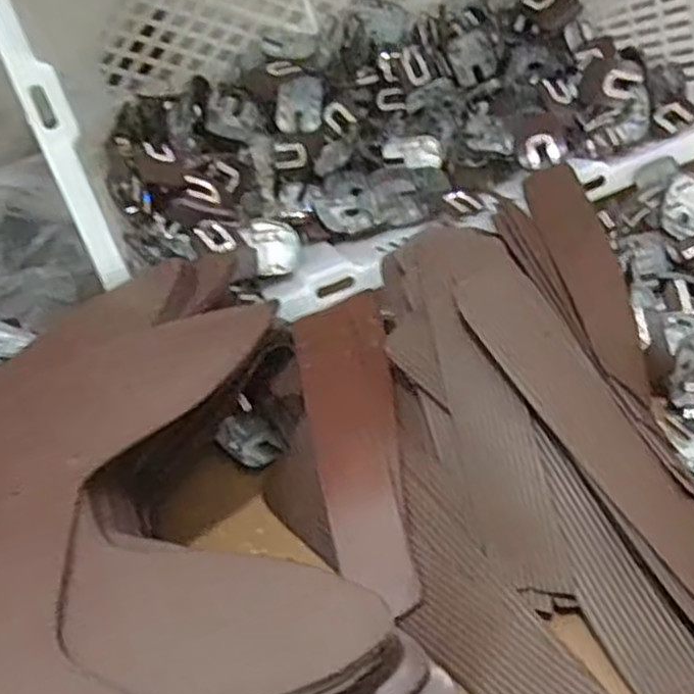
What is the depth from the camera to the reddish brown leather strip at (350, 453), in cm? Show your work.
Edge pixels: (350, 297), (400, 616)
Actual size across the view ≈ 15.1 cm
Apparent size = sqrt((400 - 350)^2 + (616 - 297)^2) = 323 px
Focal length ≈ 780 px
Depth = focal length * actual size / apparent size = 780 * 15.1 / 323 = 36.5 cm
